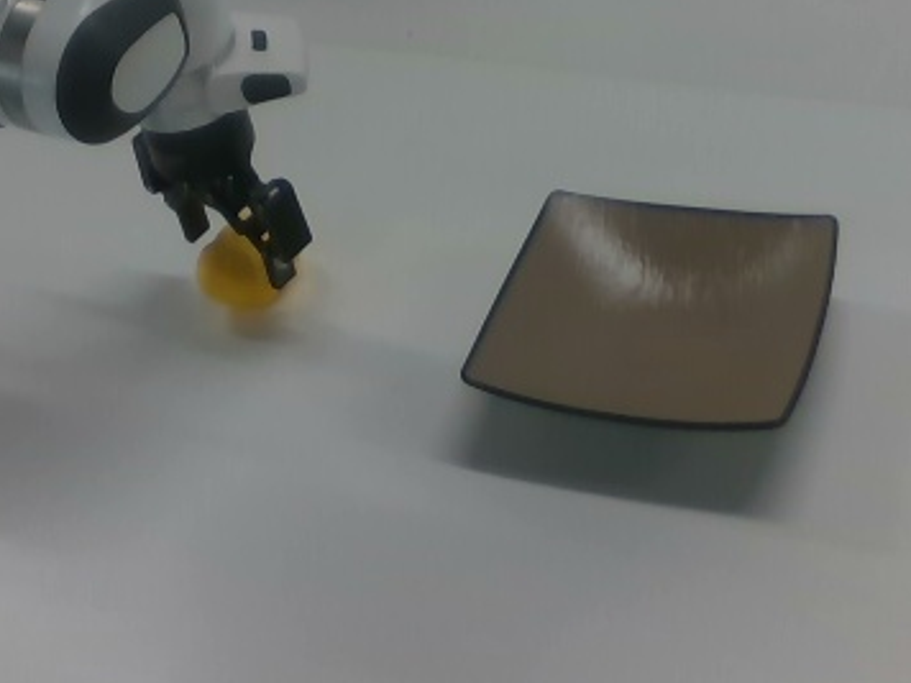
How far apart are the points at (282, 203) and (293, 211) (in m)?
0.013
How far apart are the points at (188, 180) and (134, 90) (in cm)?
15.8
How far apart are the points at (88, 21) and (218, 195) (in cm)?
23.5
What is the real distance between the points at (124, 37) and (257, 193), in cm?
20.8
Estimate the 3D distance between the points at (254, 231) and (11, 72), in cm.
26.1
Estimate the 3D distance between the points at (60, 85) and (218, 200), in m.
0.230
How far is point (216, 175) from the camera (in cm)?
107.1
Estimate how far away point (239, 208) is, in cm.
110.3
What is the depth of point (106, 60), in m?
0.900
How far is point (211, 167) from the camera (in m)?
1.066
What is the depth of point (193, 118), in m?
1.028
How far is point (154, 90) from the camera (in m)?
0.940
